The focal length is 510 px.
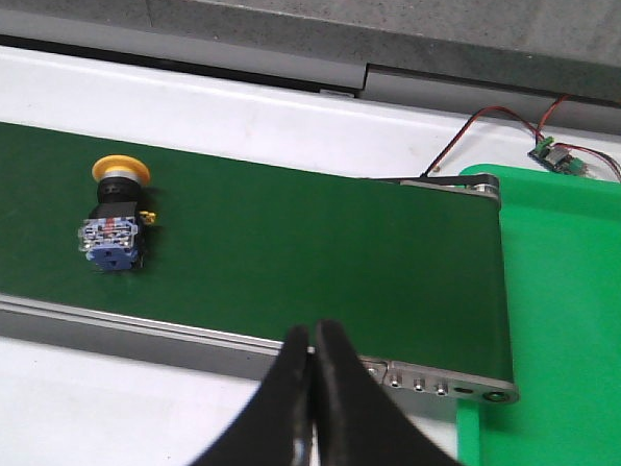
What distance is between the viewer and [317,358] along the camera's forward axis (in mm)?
95

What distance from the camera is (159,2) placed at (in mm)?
500

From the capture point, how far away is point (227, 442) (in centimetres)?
7.0

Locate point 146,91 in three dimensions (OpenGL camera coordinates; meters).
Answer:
(-0.176, 0.152, -0.551)

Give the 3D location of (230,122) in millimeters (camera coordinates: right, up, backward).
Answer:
(-83, 115, -531)

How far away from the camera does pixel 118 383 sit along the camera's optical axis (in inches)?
14.32

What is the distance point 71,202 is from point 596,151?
49.1 cm

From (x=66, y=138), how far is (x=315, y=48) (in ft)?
0.819

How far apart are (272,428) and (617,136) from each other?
0.604 meters

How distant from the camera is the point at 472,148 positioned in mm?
531

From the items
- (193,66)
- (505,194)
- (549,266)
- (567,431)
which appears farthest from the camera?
(193,66)

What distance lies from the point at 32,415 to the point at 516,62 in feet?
1.625

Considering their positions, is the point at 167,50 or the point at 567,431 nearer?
the point at 567,431

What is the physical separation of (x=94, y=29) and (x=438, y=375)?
484 mm

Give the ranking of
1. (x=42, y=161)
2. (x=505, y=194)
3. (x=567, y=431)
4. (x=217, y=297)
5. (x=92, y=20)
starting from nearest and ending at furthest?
(x=217, y=297), (x=567, y=431), (x=42, y=161), (x=505, y=194), (x=92, y=20)

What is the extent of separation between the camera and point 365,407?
0.257 ft

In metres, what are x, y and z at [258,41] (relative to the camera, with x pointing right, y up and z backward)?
(-0.052, 0.193, -0.516)

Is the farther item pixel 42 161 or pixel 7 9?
pixel 7 9

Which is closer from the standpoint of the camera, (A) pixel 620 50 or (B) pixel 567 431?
(B) pixel 567 431

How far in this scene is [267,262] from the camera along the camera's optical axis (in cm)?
35.4

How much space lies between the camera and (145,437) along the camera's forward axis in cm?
34.4

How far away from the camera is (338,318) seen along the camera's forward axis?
0.332 meters

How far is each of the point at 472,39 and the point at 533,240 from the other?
0.197 metres
